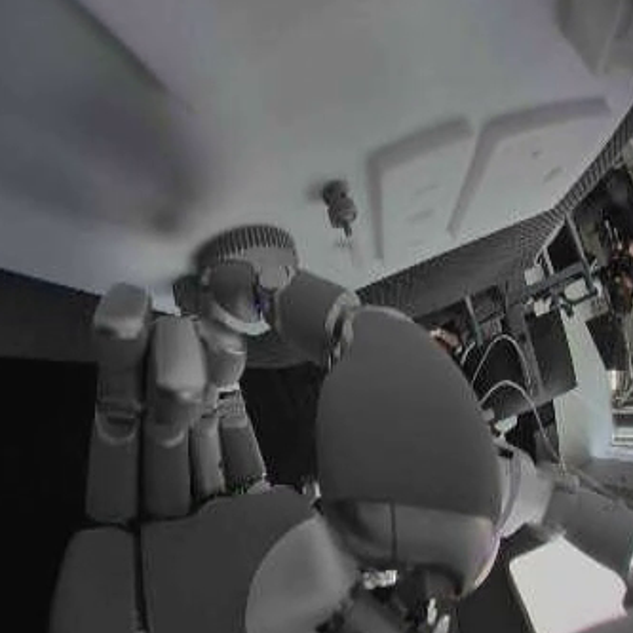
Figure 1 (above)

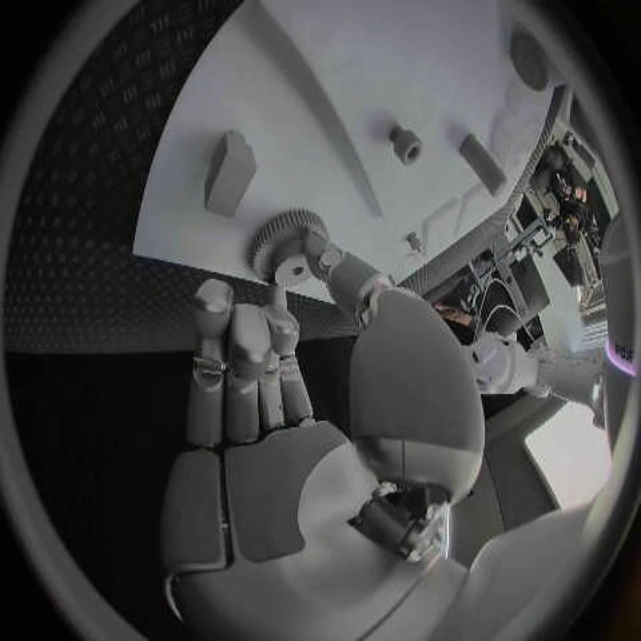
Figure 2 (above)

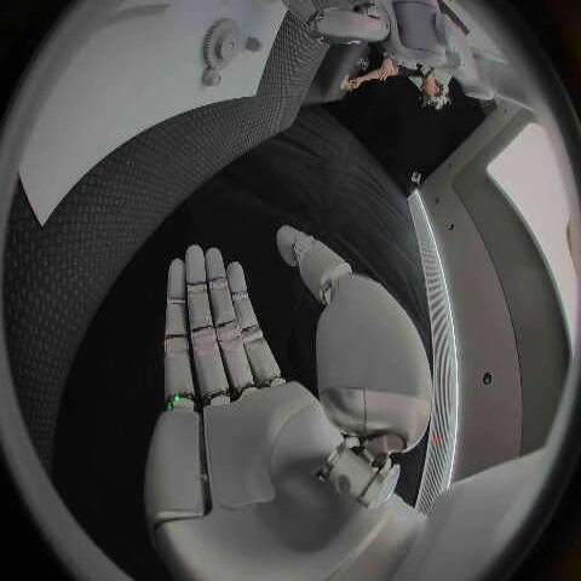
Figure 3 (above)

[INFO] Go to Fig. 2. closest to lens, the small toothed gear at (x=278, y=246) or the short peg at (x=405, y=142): The short peg
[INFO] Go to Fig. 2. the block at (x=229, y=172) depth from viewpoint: 2.0 inches
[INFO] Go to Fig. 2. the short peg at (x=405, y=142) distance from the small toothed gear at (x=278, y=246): 3.7 inches
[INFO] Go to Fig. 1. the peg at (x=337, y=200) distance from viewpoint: 4.6 inches
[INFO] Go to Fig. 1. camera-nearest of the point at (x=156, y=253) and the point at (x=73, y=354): The point at (x=156, y=253)
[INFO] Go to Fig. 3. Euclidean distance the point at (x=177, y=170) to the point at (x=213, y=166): 4.7 inches
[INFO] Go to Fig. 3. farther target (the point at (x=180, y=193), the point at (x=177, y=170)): The point at (x=180, y=193)
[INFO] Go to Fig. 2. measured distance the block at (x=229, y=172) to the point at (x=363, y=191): 3.9 inches
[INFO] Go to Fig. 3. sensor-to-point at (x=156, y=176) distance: 6.7 inches
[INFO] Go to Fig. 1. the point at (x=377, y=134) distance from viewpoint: 3.9 inches
